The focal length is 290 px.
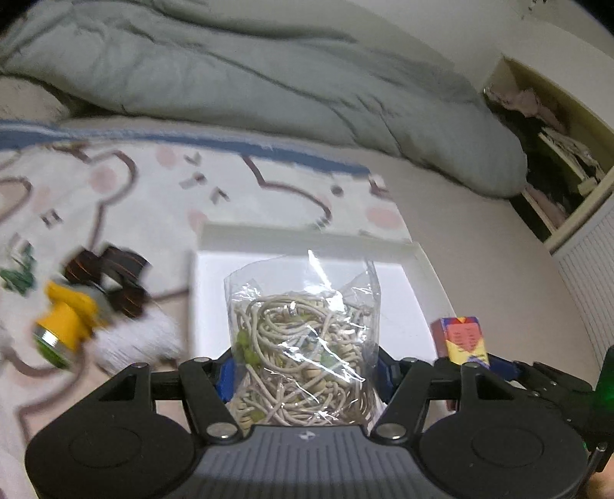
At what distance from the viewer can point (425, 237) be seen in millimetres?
541

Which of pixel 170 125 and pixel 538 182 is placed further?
pixel 538 182

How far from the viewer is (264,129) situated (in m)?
0.55

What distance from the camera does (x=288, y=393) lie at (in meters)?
0.12

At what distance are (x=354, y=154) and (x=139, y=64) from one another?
0.55 meters

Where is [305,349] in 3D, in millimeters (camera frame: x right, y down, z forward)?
(0, 31, 126)

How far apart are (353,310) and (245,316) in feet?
0.17

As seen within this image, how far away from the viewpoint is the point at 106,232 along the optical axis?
11.02 inches

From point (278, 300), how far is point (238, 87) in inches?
22.22

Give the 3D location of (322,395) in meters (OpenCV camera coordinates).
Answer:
(0.007, 0.051, 0.118)

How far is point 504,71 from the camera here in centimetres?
89.3

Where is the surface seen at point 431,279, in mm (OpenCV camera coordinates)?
(180, -1, 383)

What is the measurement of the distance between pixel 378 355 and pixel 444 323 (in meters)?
0.14

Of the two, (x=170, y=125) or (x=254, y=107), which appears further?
(x=254, y=107)

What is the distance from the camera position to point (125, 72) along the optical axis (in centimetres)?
37.4

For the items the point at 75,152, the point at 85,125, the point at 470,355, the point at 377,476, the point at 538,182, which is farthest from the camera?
the point at 538,182

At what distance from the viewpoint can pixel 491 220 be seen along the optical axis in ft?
2.54

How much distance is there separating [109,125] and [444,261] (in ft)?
2.42

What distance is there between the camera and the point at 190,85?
1.479ft

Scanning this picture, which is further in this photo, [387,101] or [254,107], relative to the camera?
[387,101]

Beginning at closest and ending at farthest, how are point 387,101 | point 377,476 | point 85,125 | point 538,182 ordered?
point 377,476, point 85,125, point 387,101, point 538,182

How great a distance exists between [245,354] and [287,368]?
0.80 inches

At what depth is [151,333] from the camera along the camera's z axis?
0.677 ft
